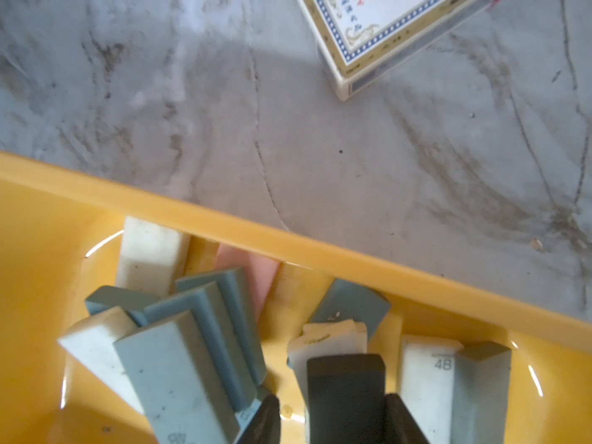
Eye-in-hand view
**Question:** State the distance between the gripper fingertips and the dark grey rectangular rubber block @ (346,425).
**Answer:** That's about 8 mm.

